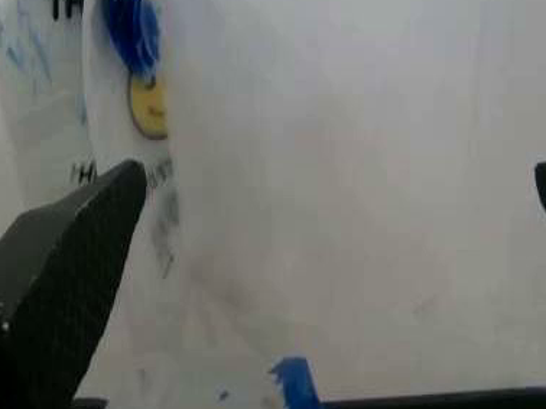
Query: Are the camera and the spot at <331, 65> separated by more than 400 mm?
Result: yes
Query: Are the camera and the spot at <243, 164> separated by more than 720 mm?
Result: no
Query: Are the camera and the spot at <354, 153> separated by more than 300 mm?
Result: yes
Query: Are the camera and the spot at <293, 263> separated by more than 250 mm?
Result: yes
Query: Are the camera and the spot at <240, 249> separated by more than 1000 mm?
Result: no
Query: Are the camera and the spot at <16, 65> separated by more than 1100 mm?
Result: no
